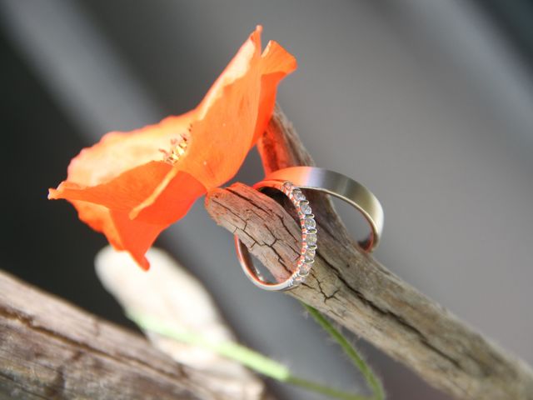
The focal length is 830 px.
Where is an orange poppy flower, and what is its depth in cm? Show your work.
Location: (186, 155)
Endpoints: (88, 223), (293, 58)
Span in pixels = sqrt((293 - 88)^2 + (223 - 58)^2) = 263 px
Real span: about 4.7 cm
Distance = focal length * real span / span in pixels = 830 * 4.7 / 263 = 14.8 cm
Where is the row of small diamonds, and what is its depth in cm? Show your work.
Location: (305, 232)
Endpoints: (292, 183), (304, 279)
Span in pixels = sqrt((304 - 292)^2 + (279 - 183)^2) = 97 px
Real span: about 1.8 cm
Distance = focal length * real span / span in pixels = 830 * 1.8 / 97 = 15.4 cm
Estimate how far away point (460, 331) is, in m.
0.179
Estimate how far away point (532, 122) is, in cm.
20.3
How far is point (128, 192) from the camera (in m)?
0.145
